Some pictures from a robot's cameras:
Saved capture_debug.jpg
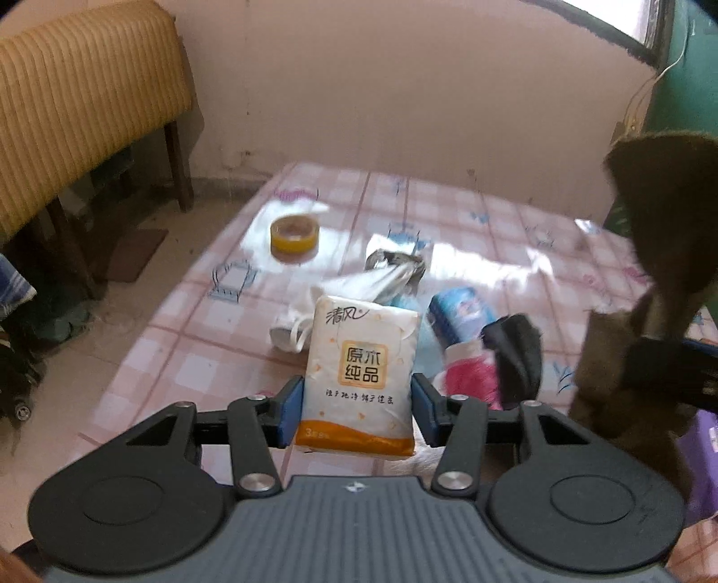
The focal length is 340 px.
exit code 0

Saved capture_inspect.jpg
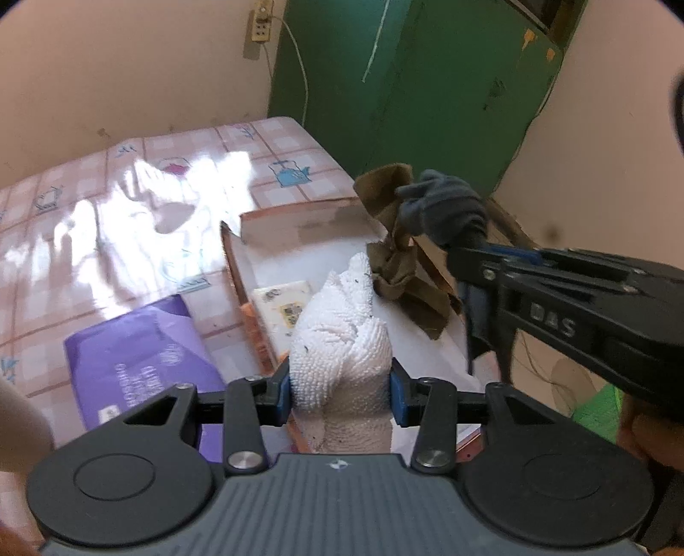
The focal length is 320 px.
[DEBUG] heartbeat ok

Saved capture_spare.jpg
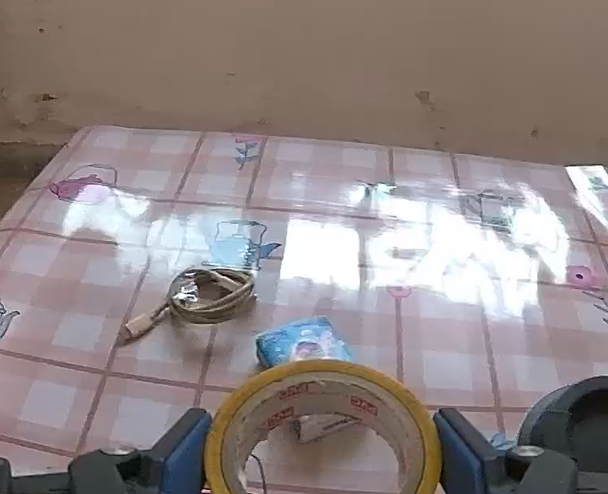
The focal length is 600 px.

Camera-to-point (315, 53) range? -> 1.169 meters
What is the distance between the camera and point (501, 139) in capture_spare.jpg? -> 1.259 meters
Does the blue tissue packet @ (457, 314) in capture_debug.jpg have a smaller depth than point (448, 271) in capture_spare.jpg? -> yes
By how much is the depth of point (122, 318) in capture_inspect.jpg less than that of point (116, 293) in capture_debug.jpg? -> 0.700 meters
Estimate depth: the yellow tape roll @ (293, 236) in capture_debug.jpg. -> 0.398 meters
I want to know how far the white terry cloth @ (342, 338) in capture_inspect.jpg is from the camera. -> 0.128 meters
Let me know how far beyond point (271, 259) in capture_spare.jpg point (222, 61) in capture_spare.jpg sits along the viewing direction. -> 0.702 meters
